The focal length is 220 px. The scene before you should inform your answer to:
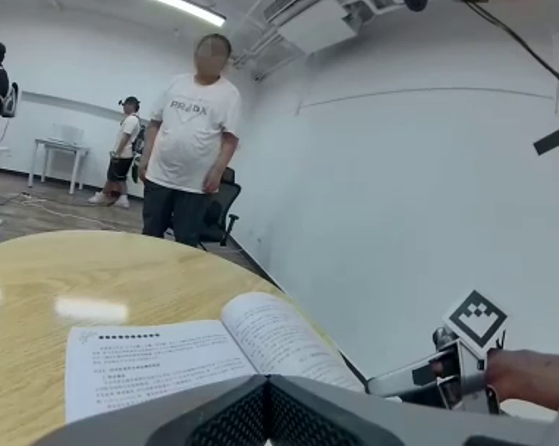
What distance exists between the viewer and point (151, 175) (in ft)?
4.060

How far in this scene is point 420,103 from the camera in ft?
4.976

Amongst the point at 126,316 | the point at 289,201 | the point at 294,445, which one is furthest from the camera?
the point at 289,201

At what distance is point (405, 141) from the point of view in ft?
5.115

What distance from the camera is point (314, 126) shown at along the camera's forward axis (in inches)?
98.28

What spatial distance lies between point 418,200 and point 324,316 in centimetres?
110.6

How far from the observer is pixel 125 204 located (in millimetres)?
3043

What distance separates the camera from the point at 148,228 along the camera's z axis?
129.5 cm

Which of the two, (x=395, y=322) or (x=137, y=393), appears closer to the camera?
(x=137, y=393)

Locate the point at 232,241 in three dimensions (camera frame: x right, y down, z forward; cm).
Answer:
(-72.7, 27.3, 339.0)

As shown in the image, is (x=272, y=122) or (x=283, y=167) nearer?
(x=283, y=167)

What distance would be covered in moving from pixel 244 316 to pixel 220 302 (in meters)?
0.092

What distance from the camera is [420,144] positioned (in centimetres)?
145.5

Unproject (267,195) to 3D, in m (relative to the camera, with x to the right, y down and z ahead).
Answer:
(-0.150, -0.355, 2.913)

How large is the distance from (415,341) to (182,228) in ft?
5.282

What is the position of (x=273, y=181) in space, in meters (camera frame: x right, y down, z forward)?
(-0.073, -0.539, 2.885)

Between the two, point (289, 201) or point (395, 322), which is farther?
point (289, 201)

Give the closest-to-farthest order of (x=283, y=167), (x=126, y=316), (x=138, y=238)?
(x=126, y=316) → (x=138, y=238) → (x=283, y=167)

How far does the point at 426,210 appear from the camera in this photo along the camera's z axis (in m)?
1.314

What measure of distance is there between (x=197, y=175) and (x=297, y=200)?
1.306 meters

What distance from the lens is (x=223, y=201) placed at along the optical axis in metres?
2.223

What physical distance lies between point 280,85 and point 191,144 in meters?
2.957

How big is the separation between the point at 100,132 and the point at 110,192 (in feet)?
3.833
